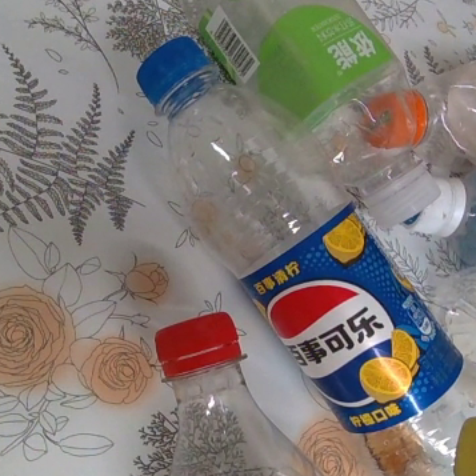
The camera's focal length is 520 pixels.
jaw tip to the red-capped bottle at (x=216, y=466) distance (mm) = 85
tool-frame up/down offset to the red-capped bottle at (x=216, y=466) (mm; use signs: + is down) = 65
